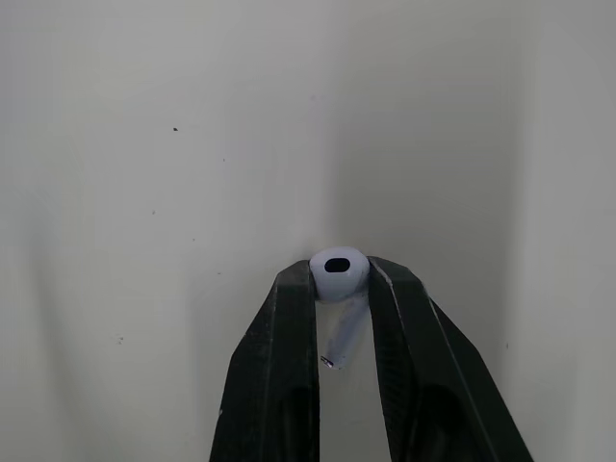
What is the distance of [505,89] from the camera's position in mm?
97

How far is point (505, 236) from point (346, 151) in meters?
0.050

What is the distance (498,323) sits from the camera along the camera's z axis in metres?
0.107

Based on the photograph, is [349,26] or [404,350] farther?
[349,26]

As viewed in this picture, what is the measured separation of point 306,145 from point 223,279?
1.68 inches

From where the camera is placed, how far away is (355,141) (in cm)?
9.8

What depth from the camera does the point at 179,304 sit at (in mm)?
104

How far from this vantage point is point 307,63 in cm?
9.4

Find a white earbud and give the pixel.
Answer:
(338, 271)

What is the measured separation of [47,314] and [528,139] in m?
0.141

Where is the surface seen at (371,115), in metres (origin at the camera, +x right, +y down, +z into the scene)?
(0.016, -0.030, 0.097)

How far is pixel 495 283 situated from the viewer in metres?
0.106

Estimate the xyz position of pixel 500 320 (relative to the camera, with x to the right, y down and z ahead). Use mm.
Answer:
(54, 25, 107)

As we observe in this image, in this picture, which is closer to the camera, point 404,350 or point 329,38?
point 404,350

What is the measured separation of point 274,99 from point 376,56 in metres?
0.028

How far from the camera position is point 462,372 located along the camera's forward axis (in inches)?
2.44

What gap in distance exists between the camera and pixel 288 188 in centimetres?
10.0
